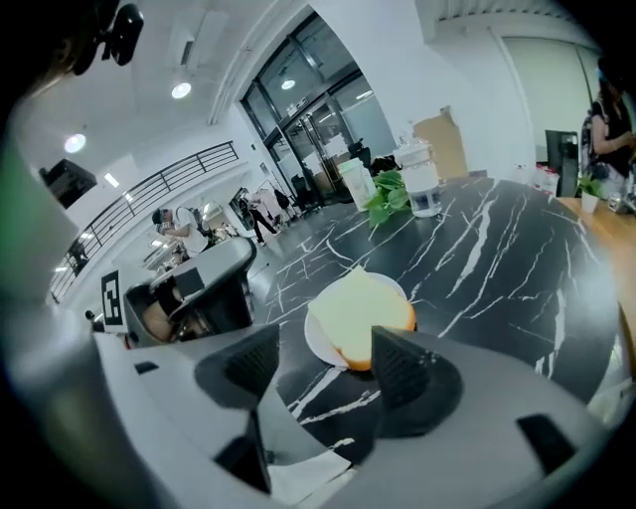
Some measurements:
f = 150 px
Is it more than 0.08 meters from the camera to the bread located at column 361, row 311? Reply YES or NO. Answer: YES
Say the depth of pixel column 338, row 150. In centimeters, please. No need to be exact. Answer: 313 centimeters
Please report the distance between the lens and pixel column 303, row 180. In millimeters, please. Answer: 3951 millimeters
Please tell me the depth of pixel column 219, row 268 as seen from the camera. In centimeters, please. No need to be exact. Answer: 11 centimeters
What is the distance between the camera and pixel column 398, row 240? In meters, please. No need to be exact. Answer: 0.30 meters
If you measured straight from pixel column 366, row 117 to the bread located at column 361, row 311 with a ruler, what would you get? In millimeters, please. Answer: 3654 millimeters
